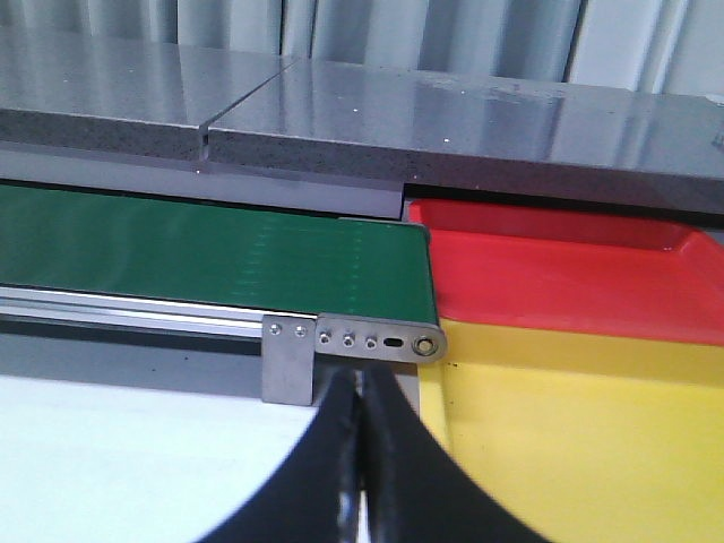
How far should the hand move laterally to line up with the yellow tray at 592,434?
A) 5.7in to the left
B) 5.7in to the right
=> B
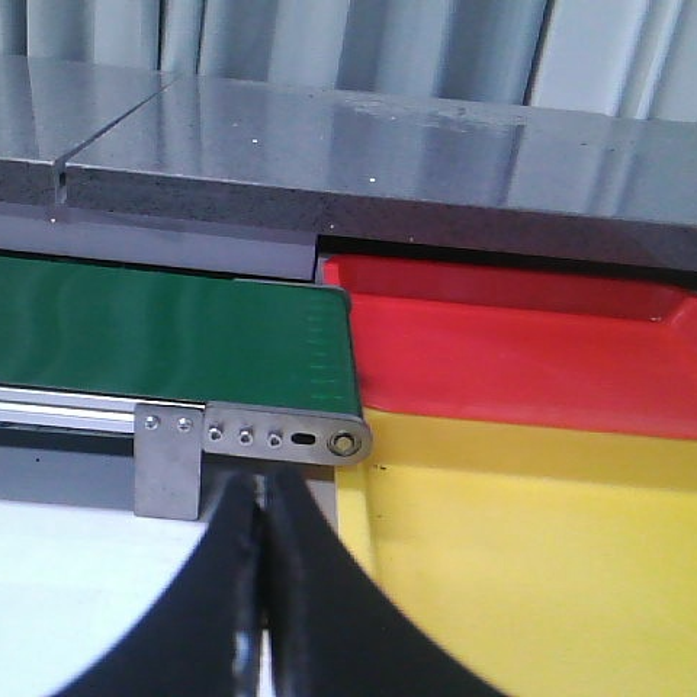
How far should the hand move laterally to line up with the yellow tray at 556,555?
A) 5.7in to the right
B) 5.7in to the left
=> A
